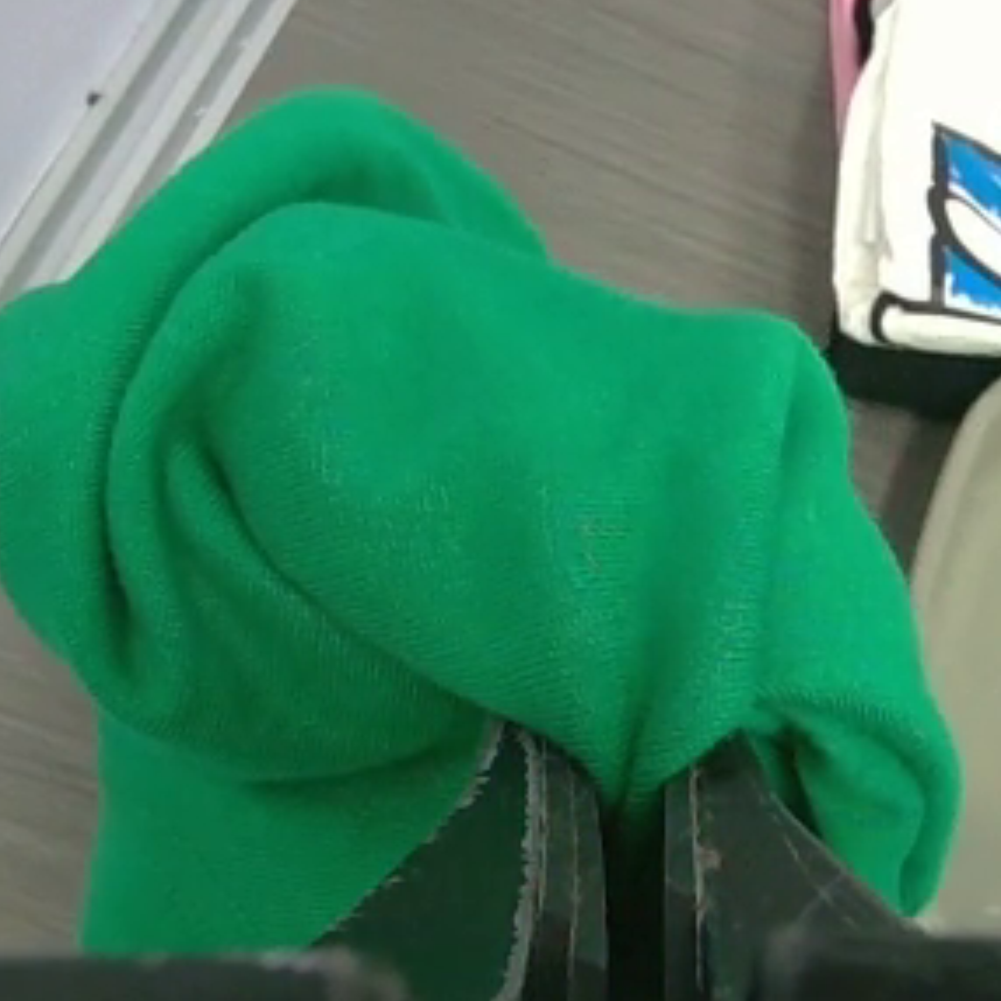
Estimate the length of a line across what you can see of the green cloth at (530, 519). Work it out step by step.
True size ≈ 8.2 cm
Edges: (45, 636), (845, 444)
Size in pixels = √((845 - 45)² + (636 - 444)²) = 823 px
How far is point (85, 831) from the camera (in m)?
0.49
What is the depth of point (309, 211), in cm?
13.7
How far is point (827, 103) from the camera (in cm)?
64.6
